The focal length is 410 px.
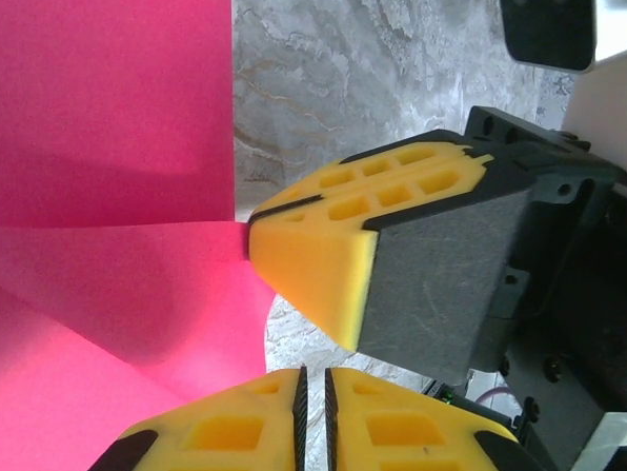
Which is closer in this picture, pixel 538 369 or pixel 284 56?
pixel 538 369

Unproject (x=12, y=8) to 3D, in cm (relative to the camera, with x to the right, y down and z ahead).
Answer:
(-6.0, -4.5, 8.0)

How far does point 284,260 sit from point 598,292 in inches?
2.95

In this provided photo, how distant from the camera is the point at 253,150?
0.140m

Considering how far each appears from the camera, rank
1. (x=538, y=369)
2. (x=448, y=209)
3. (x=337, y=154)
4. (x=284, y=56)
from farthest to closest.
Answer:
(x=337, y=154), (x=284, y=56), (x=538, y=369), (x=448, y=209)

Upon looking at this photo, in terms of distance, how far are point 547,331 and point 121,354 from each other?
0.116 m

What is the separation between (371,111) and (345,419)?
15.8 cm

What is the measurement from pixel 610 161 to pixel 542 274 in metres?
0.035

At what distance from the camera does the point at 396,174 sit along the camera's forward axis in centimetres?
11.4

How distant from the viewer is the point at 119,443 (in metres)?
0.060

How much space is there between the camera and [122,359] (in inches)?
4.59

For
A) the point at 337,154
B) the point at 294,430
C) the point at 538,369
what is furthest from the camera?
the point at 337,154

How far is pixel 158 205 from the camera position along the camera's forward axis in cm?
11.6

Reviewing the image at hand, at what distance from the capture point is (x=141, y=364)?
12.1 centimetres

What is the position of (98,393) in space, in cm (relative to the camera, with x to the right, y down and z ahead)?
(-6.0, 4.4, 11.3)

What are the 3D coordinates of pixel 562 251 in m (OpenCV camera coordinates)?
(0.062, 0.004, 0.102)

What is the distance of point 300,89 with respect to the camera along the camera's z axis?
0.153 m

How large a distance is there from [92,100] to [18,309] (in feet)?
0.167

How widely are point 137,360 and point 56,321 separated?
0.028 metres

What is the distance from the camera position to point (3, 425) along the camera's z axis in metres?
0.095

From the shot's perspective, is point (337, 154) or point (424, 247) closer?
point (424, 247)

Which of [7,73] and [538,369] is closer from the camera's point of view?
[7,73]

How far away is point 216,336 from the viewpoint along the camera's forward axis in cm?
14.0
